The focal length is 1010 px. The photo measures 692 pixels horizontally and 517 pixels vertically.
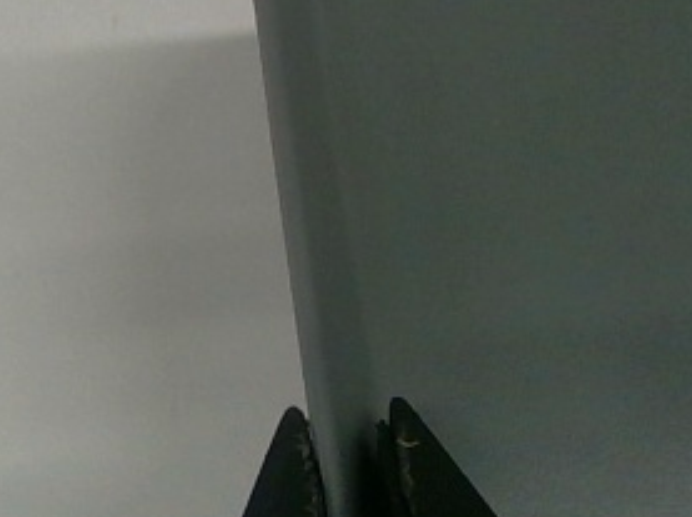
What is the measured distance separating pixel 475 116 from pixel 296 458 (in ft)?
0.18

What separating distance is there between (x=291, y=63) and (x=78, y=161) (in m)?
0.09

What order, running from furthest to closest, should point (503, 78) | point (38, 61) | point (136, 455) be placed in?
1. point (38, 61)
2. point (136, 455)
3. point (503, 78)

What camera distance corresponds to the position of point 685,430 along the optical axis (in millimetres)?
111

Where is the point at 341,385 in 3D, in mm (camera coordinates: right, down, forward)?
(-1, 13, 103)

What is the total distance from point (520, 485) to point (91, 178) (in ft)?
0.40

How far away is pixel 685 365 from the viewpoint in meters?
0.11

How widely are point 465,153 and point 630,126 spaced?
0.02 meters

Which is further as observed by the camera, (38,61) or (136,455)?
(38,61)

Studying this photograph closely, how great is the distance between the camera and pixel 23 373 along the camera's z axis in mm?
182

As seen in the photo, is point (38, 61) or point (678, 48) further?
point (38, 61)

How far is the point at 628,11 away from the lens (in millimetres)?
134

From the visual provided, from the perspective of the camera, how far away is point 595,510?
107mm

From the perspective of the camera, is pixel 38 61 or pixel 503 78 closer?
pixel 503 78

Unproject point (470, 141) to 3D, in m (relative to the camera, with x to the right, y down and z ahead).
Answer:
(0.015, -0.014, 0.123)

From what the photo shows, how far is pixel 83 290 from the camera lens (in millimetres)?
190

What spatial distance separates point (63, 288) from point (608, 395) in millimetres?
114

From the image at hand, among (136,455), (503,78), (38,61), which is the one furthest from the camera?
(38,61)

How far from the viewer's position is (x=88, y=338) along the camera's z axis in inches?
7.33

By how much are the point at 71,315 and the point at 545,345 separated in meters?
0.10

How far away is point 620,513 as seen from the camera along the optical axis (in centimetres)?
10.7

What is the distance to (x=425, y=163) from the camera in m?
0.12

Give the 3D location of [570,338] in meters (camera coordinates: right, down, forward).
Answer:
(0.024, 0.009, 0.113)
